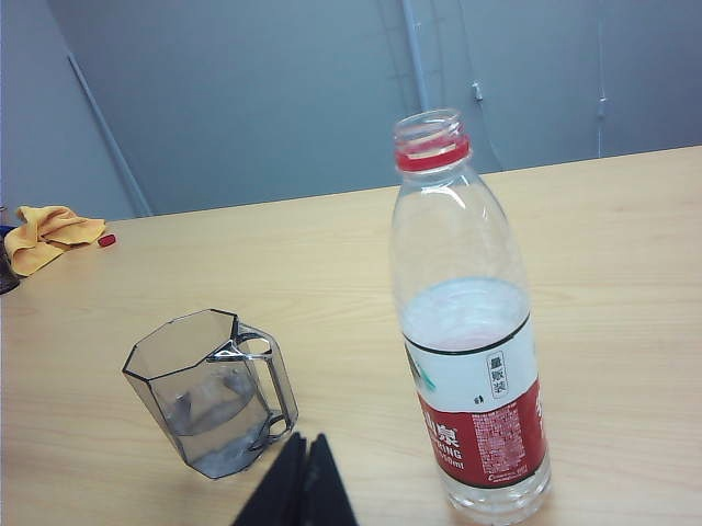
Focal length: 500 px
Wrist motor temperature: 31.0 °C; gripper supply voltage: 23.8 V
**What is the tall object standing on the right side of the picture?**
It is an open clear plastic water bottle.

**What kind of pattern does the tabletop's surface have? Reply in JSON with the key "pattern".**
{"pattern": "wood grain"}

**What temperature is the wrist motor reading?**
31.0 °C

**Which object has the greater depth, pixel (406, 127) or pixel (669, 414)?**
Looks like pixel (669, 414).

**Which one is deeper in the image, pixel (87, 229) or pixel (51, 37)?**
The more distant is pixel (51, 37).

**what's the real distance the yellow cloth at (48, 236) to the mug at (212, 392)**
Straight line: 84.8 centimetres.

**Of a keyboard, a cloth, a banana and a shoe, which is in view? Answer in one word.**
Cloth

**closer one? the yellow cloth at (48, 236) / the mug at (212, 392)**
The mug, it seems.

